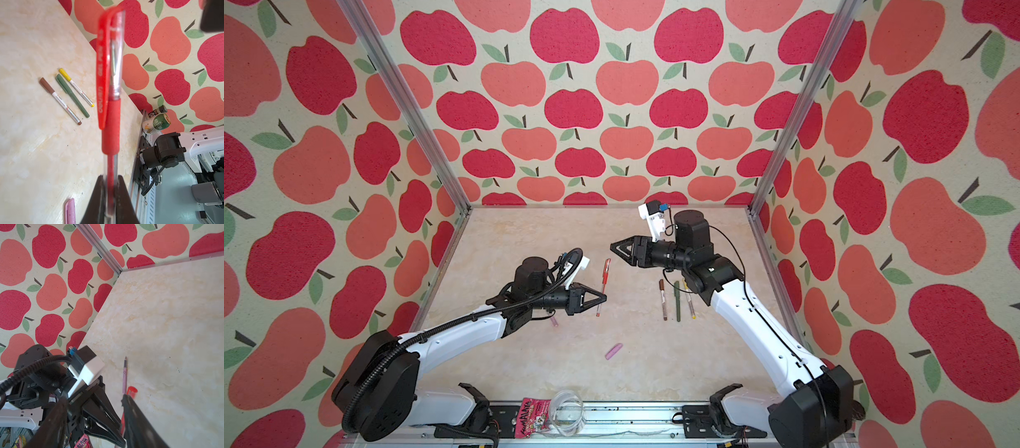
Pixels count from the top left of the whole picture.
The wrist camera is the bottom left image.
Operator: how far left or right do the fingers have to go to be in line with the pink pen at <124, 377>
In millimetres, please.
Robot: 108mm right
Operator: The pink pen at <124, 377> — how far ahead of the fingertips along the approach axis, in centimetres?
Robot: 26.2cm
